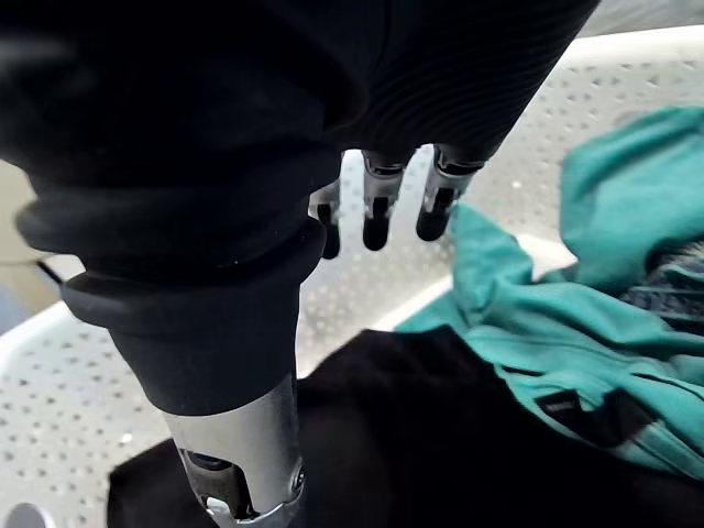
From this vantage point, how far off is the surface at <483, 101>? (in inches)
3in
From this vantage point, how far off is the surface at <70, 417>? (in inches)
7in
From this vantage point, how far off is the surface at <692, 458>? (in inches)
5in
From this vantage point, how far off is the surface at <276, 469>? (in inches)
3in
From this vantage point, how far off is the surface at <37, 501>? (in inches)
6in
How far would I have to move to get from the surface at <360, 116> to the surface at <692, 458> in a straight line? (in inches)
8in
